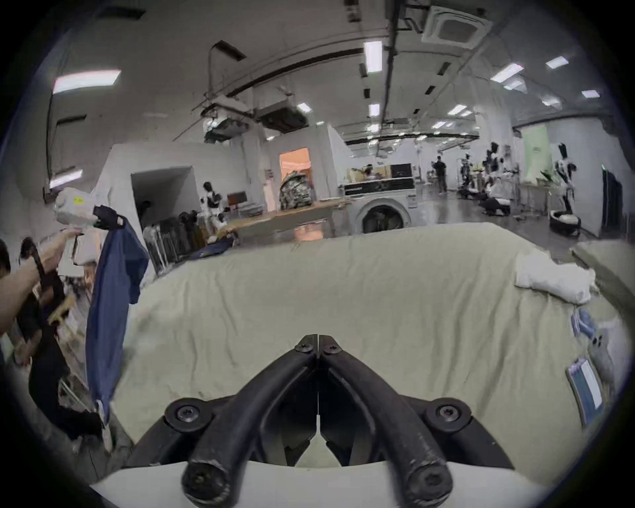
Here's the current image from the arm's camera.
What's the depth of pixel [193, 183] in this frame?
Roughly 4.343 m.
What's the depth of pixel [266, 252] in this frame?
Roughly 1.013 m.
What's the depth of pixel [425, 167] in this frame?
Roughly 6.164 m.
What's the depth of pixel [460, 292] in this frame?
Roughly 0.381 m.
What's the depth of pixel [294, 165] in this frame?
Roughly 6.273 m.
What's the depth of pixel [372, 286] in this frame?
Roughly 0.514 m.
